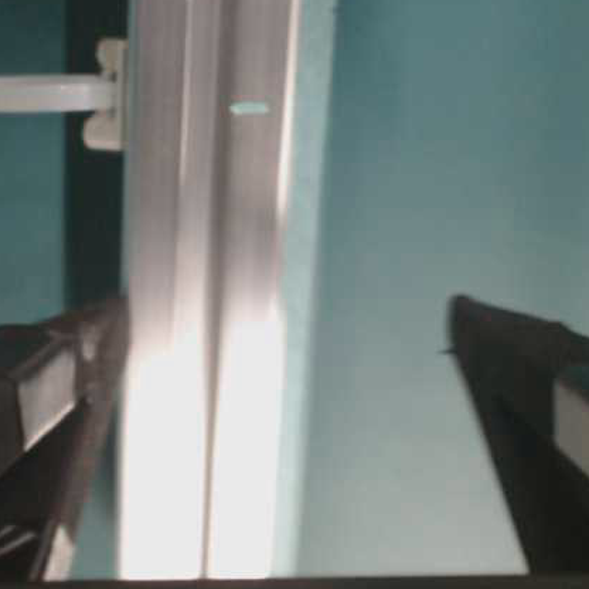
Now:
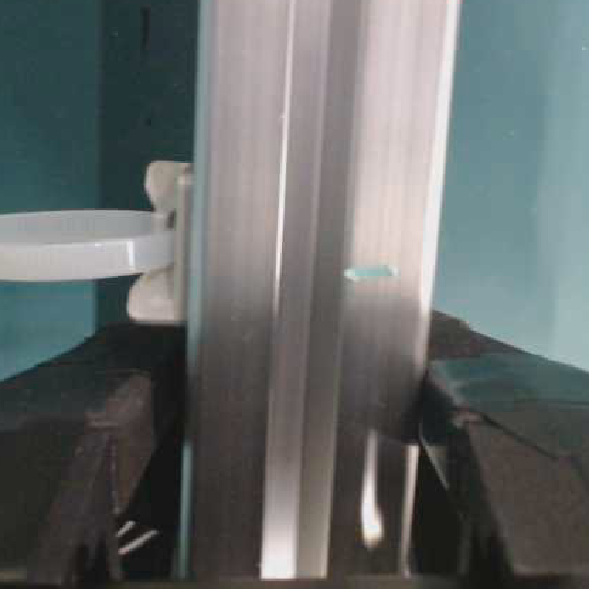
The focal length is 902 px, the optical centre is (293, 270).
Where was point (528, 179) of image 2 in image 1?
[396, 70]
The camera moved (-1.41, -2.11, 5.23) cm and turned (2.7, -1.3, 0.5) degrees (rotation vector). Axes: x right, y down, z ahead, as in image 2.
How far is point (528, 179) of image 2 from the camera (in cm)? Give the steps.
In image 1: (396, 70)
Lens distortion: small
Corrected for the turn = (396, 70) rotated by (-2.7, 1.3, -0.5) degrees = (414, 113)
Disparity in x = 414 − 528 = -114 px
Pixels from centre = 414 − 293 = 121 px
Depth = (focal length × move right − pixels from centre × move ahead) / disparity = (902 × (-1.41) − 121 × 5.23) / (-114) = (-1271.82 − 632.83) / (-114) = -1904.65 / (-114) = 16.7 cm
